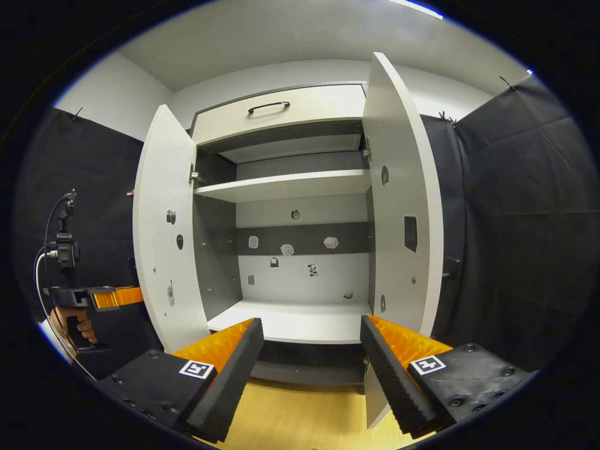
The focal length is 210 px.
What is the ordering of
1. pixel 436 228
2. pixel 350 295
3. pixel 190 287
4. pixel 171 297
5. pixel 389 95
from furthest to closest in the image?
pixel 350 295 → pixel 190 287 → pixel 171 297 → pixel 389 95 → pixel 436 228

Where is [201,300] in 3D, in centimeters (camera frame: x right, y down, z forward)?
(-30.8, 26.2, 52.9)

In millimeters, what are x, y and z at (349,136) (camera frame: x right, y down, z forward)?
(146, -307, 544)

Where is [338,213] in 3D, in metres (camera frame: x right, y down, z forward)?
(0.146, -0.050, 0.752)

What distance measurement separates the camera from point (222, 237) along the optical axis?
0.691 meters

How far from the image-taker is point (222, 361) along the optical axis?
80 mm

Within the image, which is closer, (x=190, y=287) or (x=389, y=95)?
(x=389, y=95)

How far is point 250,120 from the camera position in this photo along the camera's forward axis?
0.465 metres

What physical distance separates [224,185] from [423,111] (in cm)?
125.0

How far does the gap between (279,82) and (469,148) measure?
1298 mm

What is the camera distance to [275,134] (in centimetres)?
50.9

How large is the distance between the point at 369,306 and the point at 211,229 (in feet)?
2.132

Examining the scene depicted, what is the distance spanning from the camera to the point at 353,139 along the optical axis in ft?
1.852

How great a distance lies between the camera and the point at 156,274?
1.063 feet

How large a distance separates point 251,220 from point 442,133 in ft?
3.953

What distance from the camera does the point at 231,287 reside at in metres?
0.729

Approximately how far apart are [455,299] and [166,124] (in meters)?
1.493

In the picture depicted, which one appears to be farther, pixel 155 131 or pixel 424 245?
pixel 155 131

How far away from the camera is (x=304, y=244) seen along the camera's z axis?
77.5cm

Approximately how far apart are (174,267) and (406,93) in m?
0.554

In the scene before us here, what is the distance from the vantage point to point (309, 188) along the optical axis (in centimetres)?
58.7

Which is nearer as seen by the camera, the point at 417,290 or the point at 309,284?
the point at 417,290

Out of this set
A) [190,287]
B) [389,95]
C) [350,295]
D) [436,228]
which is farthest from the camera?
[350,295]
